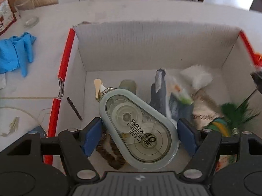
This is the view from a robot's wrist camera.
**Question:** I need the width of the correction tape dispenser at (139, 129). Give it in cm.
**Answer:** approx. 4.5 centimetres

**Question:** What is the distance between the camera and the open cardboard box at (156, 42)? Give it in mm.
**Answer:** approx. 293 millimetres

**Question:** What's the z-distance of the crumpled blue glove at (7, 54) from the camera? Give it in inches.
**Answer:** approx. 12.2 inches

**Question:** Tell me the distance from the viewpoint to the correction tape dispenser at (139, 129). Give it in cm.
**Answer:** approx. 14.7 centimetres

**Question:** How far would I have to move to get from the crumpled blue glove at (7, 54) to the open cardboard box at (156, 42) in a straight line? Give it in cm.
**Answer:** approx. 31.0 centimetres

